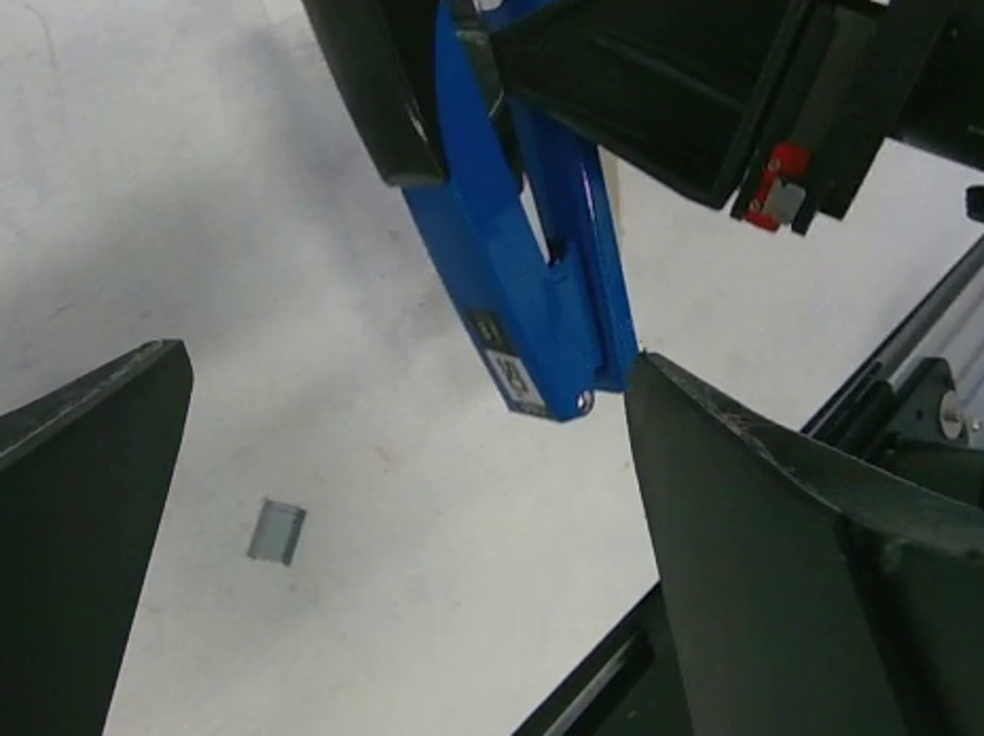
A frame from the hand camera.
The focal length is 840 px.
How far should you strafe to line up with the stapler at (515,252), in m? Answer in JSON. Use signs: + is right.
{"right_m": 0.026}

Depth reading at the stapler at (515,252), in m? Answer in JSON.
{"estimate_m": 0.221}

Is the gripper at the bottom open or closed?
The gripper at the bottom is open.

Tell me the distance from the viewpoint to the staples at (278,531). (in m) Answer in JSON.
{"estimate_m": 0.265}

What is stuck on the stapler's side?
Label

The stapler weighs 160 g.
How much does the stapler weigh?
The stapler weighs 160 g.

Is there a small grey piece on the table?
Yes, a small grey piece.

